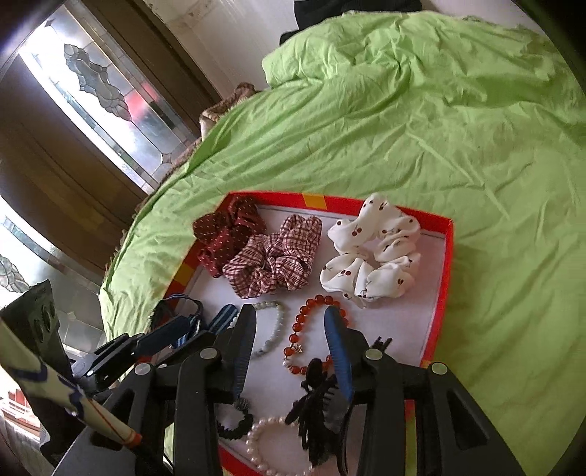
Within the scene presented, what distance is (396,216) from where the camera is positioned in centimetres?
16.3

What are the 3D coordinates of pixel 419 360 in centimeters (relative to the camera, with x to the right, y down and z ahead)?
(9.6, 7.9, 13.1)

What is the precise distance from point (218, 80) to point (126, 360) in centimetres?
120.5

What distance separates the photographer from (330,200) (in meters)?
0.214

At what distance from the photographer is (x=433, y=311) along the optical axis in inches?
5.63

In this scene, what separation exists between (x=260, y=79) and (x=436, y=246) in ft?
3.420

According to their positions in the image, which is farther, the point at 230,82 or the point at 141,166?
the point at 230,82

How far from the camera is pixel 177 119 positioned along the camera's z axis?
31.27 inches

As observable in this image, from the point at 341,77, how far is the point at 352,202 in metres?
0.302

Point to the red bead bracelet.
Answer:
(311, 329)

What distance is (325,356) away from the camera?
0.162m

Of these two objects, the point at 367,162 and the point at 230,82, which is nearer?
the point at 367,162

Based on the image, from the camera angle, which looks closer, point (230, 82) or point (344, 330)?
point (344, 330)

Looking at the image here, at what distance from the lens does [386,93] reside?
295mm

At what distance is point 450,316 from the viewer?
0.138m

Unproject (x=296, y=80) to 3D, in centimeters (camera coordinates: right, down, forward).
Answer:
(1.7, -41.6, 42.8)

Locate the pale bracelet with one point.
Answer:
(277, 327)

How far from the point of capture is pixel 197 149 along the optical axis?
0.430 metres

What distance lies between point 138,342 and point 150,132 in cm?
95.9

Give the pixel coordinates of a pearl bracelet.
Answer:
[263, 446]
